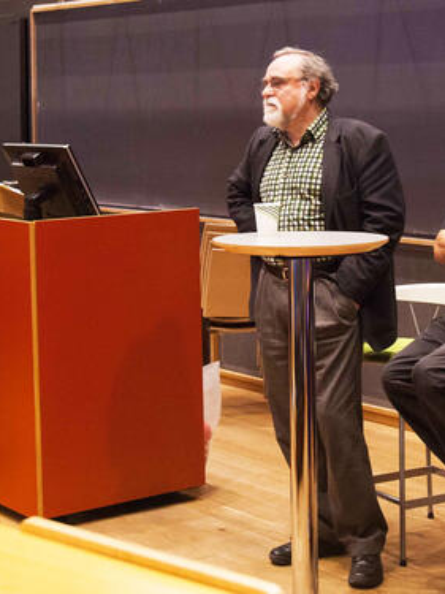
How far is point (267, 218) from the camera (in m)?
2.996
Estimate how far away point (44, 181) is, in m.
4.141
